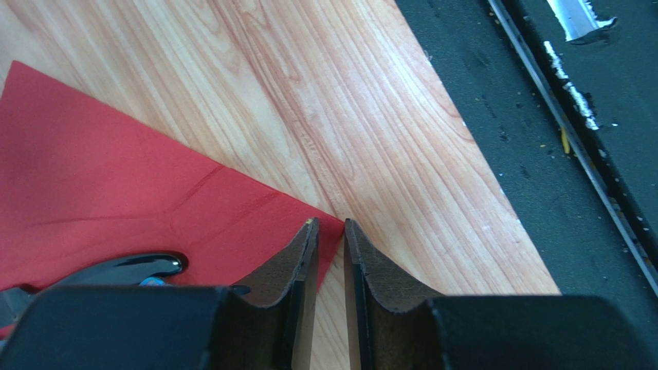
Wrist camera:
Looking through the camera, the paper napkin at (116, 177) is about seventeen centimetres away.
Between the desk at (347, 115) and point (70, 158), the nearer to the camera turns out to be the desk at (347, 115).
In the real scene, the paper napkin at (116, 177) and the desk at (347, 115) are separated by twelve centimetres, point to point.
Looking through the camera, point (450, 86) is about sixteen centimetres away.
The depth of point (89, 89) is seventeen centimetres.
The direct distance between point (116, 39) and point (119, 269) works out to twelve centimetres.
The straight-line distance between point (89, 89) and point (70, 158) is four centimetres.
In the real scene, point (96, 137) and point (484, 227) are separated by nineteen centimetres, point to point.
